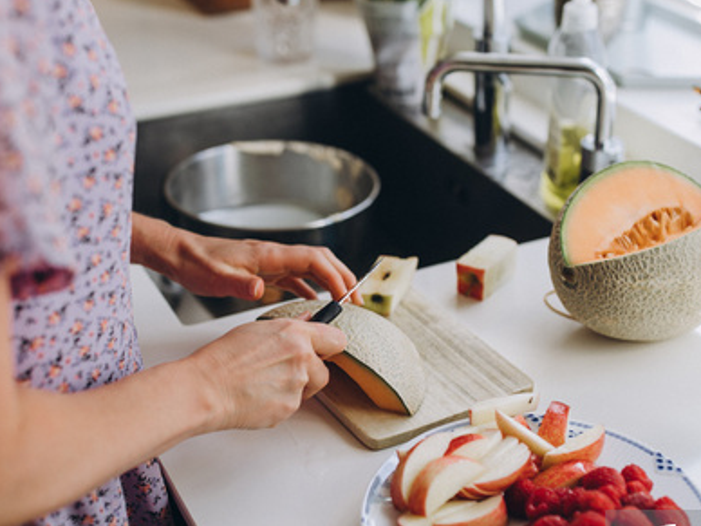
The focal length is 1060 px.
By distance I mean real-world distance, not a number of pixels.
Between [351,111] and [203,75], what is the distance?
0.27 meters

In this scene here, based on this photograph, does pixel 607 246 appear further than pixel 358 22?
No

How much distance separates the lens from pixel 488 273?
1.19 metres

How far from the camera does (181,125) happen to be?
1.77 meters

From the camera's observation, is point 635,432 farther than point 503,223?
No

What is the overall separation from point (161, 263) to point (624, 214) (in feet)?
1.60

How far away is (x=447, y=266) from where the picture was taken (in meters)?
1.30

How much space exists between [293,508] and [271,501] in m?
0.02

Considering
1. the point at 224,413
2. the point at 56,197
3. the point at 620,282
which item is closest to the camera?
the point at 56,197

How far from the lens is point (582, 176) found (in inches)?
51.4

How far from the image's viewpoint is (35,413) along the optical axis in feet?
2.16

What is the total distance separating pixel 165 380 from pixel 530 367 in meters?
0.44

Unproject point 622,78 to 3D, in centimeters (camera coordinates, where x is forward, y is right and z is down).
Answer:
(156, 40, -27)

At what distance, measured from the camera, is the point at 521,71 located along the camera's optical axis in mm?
1283

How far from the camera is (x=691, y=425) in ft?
3.24

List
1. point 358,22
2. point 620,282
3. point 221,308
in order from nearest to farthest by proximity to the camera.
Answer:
1. point 620,282
2. point 221,308
3. point 358,22

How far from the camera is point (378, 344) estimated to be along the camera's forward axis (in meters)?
1.00

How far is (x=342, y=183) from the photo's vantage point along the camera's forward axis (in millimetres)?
1647

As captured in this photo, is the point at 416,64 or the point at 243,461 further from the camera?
the point at 416,64

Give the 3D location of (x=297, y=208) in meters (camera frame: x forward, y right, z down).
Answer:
(1.68, -0.08, -0.09)

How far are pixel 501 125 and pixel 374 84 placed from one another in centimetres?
36

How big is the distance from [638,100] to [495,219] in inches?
10.3

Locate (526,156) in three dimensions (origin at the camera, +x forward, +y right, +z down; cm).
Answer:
(156, 26, -16)
